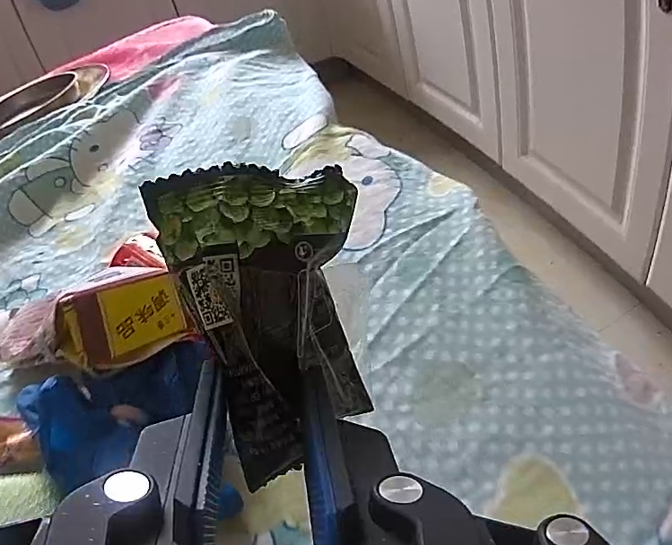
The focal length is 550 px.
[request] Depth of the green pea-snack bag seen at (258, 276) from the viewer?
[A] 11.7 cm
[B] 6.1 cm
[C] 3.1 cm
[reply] A
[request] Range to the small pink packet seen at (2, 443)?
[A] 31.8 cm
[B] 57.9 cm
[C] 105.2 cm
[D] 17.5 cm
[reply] D
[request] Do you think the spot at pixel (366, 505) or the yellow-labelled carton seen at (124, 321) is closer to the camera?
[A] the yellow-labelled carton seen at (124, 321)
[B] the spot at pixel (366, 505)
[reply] B
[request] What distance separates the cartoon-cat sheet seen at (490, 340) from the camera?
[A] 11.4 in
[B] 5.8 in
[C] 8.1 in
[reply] C
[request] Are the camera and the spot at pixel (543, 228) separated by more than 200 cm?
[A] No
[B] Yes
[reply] A
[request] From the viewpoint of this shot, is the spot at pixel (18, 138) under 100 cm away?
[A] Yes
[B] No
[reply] A
